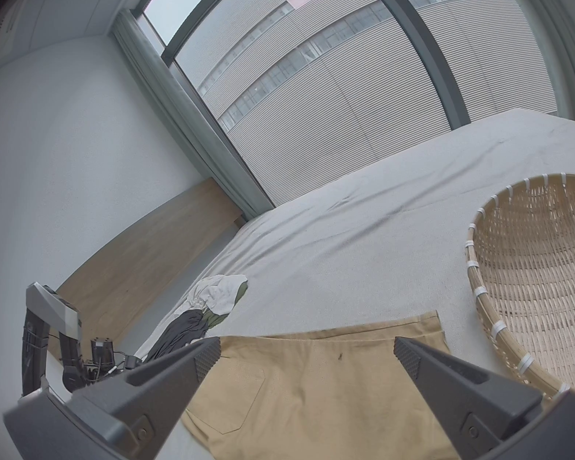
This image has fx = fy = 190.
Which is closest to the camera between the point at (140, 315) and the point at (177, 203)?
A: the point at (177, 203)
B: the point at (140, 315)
B
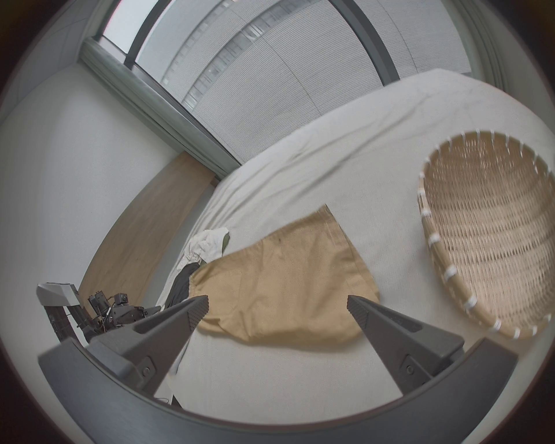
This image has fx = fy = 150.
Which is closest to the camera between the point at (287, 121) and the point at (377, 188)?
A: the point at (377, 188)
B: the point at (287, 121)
A
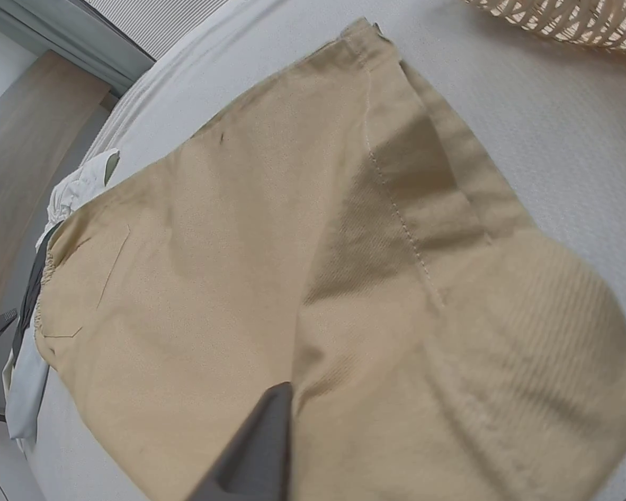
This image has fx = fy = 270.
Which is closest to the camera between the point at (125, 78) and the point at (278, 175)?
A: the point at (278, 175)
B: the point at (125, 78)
A
